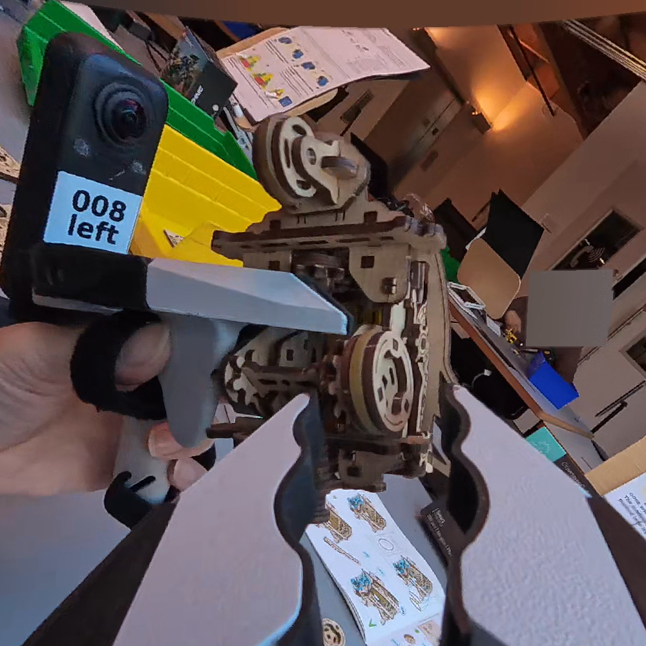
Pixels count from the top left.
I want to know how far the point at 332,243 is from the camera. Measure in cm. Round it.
Roughly 16 cm
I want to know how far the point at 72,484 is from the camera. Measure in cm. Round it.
Roughly 23 cm
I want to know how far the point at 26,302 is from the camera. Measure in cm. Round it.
Roughly 25 cm
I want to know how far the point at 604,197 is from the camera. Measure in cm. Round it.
Roughly 503 cm
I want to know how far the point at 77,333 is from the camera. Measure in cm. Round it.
Roughly 21 cm
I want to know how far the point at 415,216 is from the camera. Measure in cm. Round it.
Roughly 15 cm
